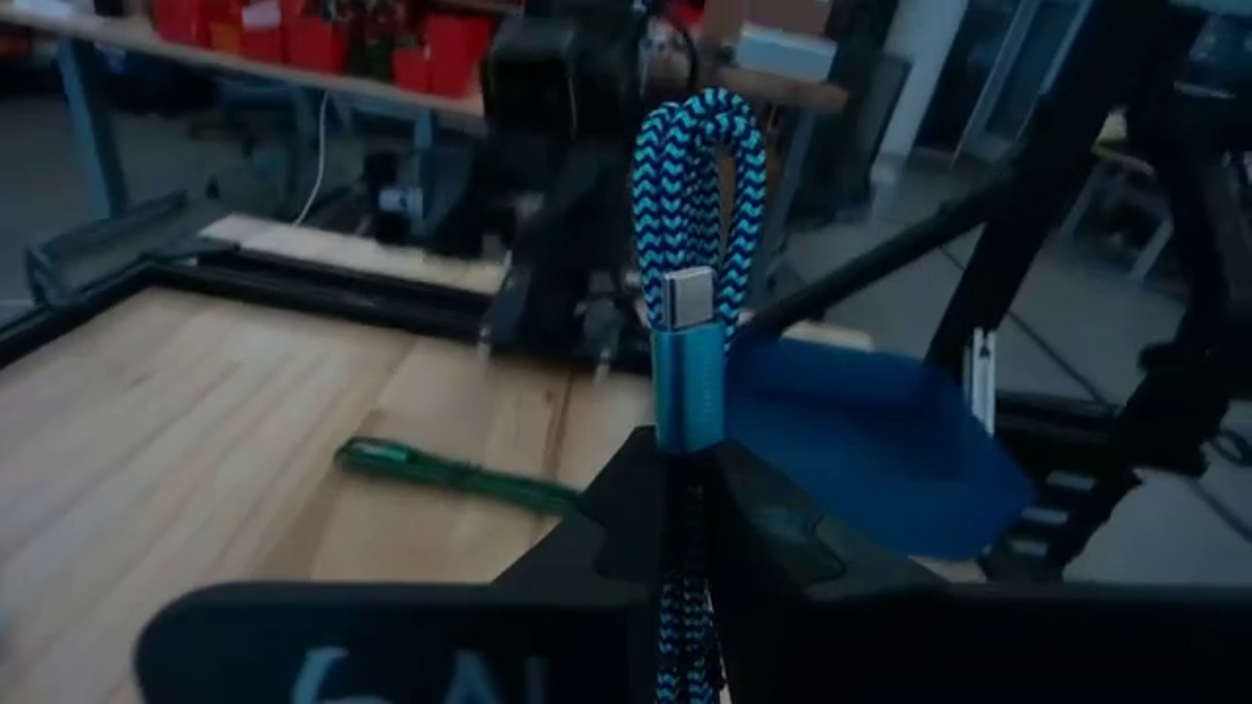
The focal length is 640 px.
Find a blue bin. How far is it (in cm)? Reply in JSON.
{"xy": [857, 421], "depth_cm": 56.9}
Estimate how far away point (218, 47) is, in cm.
182.0
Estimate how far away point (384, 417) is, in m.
0.468
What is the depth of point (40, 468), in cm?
37.2
